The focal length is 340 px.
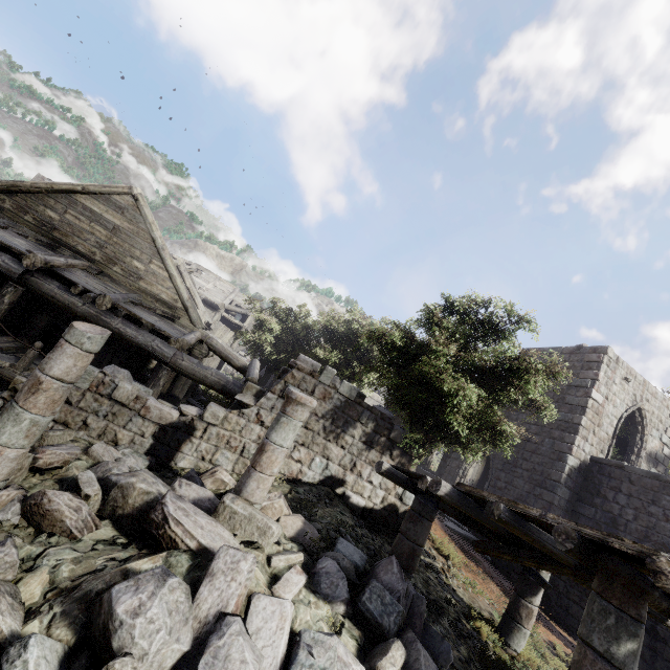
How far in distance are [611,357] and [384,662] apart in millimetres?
15564

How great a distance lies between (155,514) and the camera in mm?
4539

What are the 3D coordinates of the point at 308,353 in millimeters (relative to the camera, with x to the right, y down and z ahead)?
(-1909, 1310, 23953)

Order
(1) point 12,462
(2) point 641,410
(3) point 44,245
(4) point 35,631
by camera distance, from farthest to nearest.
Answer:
1. (2) point 641,410
2. (3) point 44,245
3. (1) point 12,462
4. (4) point 35,631

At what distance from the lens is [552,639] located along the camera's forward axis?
9711 millimetres

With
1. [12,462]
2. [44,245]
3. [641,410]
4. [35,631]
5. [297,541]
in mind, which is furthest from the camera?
[641,410]

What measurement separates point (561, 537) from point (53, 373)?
697 centimetres

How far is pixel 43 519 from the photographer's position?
4457mm

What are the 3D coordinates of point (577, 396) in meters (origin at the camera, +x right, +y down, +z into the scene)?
(10.36, 2.62, 14.32)

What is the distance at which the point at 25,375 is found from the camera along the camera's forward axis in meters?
8.48

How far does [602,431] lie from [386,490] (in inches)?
423

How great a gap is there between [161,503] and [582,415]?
15.5 m

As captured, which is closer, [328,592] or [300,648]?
[300,648]

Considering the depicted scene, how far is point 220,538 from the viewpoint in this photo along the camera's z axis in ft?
15.2

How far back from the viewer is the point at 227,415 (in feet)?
26.5

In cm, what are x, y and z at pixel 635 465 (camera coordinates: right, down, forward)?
(1309, 567, 1457)

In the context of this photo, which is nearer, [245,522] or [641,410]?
[245,522]

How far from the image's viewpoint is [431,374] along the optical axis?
338 inches

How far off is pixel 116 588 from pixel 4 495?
269 cm

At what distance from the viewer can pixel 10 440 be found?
14.7 feet

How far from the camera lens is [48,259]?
29.5ft

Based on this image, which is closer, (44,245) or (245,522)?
(245,522)

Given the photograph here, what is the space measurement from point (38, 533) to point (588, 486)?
55.0ft
